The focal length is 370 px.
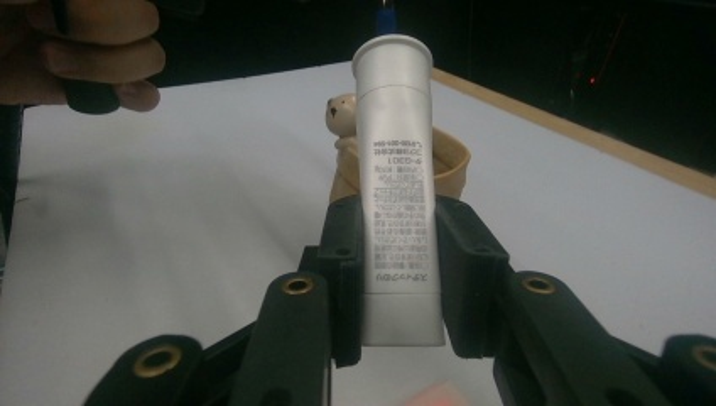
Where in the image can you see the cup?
(453, 166)

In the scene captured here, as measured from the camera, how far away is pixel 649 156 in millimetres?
429

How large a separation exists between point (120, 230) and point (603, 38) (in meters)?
2.168

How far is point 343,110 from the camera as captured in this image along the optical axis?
0.655 ft

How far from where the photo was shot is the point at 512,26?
1379 millimetres

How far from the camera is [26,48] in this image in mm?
181

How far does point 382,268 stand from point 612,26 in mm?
2193

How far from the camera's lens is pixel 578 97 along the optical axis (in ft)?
6.229

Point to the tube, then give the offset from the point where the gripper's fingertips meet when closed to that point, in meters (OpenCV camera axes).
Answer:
[397,170], offset (0.000, -0.016, -0.026)

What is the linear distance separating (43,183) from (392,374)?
312 millimetres

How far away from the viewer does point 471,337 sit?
7.6 cm

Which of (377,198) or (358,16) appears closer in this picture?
(377,198)

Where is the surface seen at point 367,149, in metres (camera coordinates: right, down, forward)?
(0.002, -0.013, 0.090)

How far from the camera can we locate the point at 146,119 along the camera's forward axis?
1.317ft

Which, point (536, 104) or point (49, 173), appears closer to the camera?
point (49, 173)

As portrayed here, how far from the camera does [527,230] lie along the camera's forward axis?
280 millimetres

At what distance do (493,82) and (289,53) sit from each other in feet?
2.847

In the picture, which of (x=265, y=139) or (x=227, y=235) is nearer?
(x=227, y=235)

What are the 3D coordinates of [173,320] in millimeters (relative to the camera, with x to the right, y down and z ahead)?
(-102, 64, 200)
